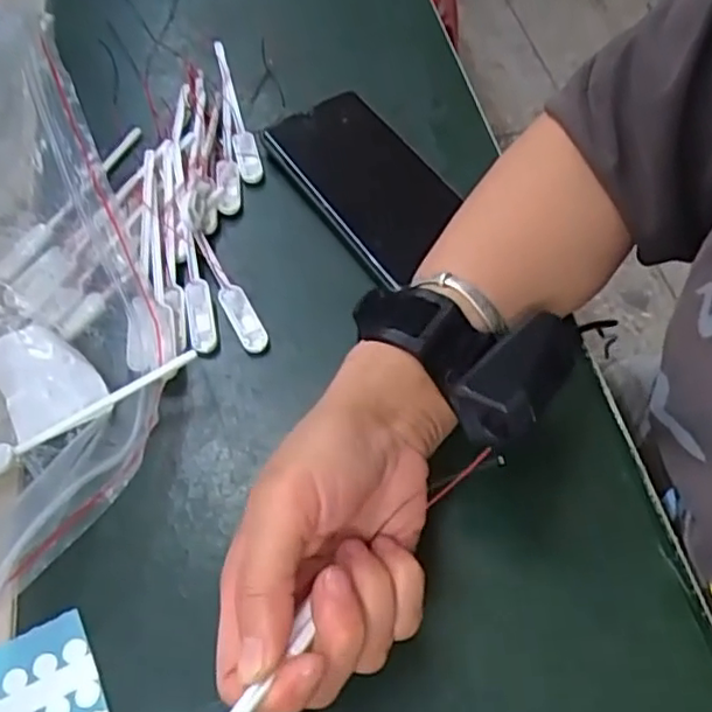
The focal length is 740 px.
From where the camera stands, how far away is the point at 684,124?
0.32 metres

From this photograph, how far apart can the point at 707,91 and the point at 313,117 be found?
0.814ft

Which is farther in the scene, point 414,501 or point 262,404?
point 262,404

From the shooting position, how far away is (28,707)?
12.27 inches

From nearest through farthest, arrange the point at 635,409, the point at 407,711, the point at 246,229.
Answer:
the point at 407,711 < the point at 246,229 < the point at 635,409

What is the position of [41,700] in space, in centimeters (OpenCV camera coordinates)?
(-13.3, 14.6, 31.3)

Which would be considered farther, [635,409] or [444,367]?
[635,409]

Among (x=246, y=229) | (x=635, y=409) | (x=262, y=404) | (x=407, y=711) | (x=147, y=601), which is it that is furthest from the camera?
(x=635, y=409)

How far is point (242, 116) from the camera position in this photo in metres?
0.50

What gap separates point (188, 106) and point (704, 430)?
0.39 meters

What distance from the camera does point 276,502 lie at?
0.26 m

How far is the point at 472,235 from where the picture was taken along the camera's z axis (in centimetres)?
37.7

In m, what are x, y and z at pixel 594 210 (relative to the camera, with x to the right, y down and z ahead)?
(0.118, -0.072, 0.364)

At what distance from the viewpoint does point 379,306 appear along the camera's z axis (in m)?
0.34

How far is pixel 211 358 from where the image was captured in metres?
0.40

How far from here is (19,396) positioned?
0.38 meters

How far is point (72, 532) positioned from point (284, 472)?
10.7 cm

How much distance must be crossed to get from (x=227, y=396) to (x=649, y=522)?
217 millimetres

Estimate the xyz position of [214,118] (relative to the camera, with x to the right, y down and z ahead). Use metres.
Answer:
(-0.094, -0.157, 0.488)

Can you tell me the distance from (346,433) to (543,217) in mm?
164

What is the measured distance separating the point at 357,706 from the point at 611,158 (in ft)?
0.92

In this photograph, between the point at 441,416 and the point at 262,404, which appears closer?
the point at 441,416

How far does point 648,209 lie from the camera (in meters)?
0.36
